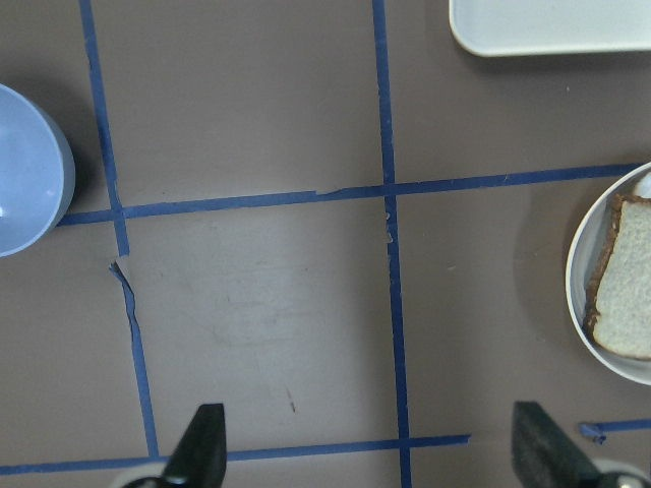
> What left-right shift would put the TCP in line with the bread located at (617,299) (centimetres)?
23.0 cm to the right
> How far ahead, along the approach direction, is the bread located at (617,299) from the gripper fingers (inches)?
around 9.4 in
